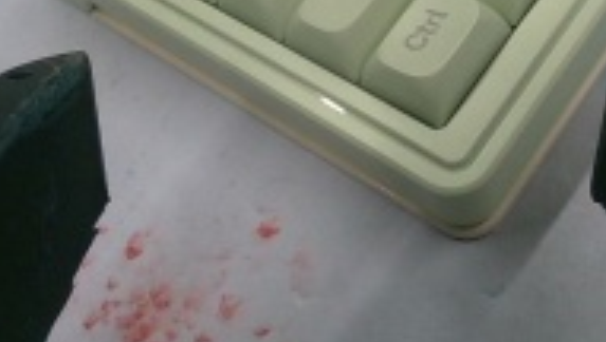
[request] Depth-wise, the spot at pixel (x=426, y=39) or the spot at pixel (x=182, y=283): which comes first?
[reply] The spot at pixel (x=426, y=39).
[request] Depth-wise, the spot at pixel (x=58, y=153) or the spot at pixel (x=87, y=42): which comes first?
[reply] The spot at pixel (x=58, y=153).
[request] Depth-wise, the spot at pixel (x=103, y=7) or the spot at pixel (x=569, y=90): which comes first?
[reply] The spot at pixel (x=569, y=90).
